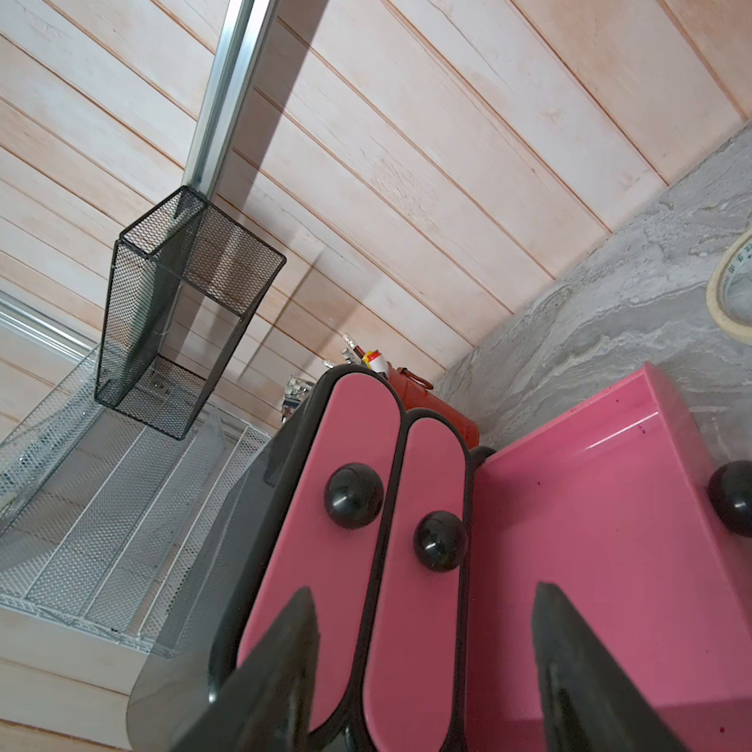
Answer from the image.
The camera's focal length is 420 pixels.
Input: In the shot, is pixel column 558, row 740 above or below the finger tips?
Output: In the shot, pixel column 558, row 740 is below the finger tips.
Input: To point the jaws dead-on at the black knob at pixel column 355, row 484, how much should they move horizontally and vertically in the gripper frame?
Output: Aligning the claw with the black knob at pixel column 355, row 484 in the tool frame takes 0.038 m left and 0.053 m down.
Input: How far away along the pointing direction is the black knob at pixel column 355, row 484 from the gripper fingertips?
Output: In the gripper's forward direction, the gap from the tips to the black knob at pixel column 355, row 484 measures 0.101 m.
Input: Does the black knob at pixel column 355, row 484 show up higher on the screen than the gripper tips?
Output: Yes.
